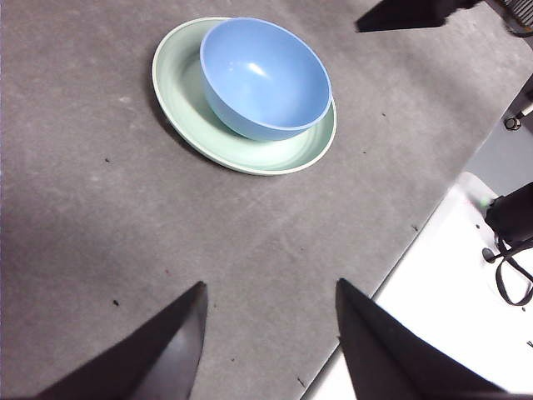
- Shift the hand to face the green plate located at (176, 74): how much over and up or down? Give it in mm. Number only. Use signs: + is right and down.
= -99, -56
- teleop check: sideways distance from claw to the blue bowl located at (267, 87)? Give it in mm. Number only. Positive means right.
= -7
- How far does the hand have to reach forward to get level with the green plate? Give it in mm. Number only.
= 302
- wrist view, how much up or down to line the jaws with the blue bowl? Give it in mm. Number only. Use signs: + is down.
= -41
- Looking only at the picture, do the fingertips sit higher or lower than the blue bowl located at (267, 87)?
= lower
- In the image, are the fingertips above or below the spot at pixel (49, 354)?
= above
